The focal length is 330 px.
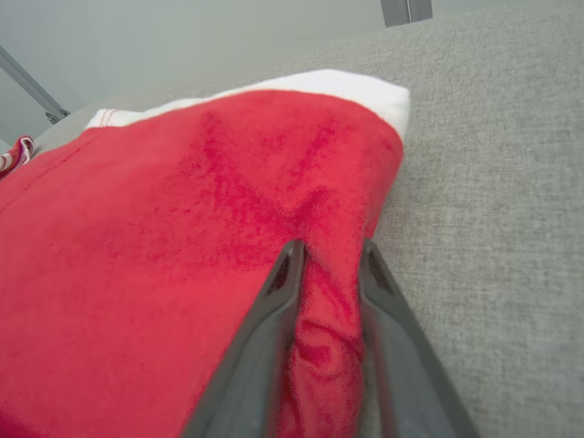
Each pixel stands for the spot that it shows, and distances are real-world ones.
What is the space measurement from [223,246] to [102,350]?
0.143ft

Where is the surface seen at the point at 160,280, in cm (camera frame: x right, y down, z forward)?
(-4.0, 1.9, 10.4)

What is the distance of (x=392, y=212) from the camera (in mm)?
115

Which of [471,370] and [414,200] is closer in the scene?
[471,370]

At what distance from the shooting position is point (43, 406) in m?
0.089

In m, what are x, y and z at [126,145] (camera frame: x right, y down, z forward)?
(-0.063, -0.028, 0.131)

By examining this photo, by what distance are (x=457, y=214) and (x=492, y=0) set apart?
0.485 meters

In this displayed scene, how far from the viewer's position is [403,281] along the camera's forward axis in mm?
98

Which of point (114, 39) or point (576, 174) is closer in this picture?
point (576, 174)

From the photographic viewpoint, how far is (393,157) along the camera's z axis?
101 mm

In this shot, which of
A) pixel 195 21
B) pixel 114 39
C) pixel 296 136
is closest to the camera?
pixel 296 136

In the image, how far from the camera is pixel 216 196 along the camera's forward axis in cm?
10.8

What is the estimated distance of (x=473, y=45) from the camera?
16.5 centimetres

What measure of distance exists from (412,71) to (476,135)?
0.220ft

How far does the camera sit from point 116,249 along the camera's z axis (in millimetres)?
108

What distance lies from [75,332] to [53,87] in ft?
3.664

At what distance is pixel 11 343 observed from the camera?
0.332ft

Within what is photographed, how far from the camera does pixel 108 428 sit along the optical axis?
0.084 m

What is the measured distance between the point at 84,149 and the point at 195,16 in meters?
0.591

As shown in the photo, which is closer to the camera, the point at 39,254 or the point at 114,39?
the point at 39,254

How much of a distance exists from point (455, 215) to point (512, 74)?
0.082 meters

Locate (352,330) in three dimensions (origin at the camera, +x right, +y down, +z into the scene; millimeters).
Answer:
(15, 27, 79)

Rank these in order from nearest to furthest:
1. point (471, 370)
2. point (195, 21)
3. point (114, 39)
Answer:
1. point (471, 370)
2. point (195, 21)
3. point (114, 39)
